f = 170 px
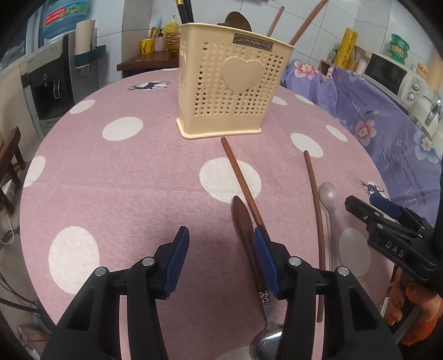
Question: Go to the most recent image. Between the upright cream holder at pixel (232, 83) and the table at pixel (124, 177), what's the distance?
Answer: Roughly 16.8 centimeters

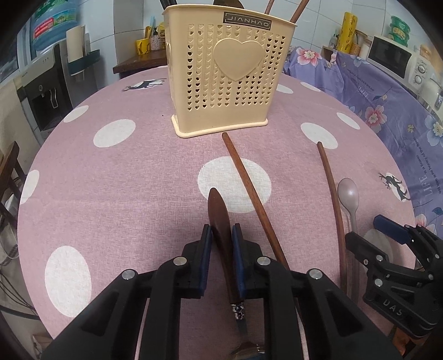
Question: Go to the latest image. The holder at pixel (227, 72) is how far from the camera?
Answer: Roughly 14.7 centimeters

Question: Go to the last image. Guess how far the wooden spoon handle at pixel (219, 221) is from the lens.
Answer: Roughly 12.4 centimeters

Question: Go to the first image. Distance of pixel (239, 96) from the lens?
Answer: Roughly 19.8 centimeters

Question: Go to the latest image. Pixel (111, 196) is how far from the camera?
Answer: Roughly 14.1 centimeters

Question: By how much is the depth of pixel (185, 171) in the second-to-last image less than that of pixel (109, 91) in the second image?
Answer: 11.6 centimeters

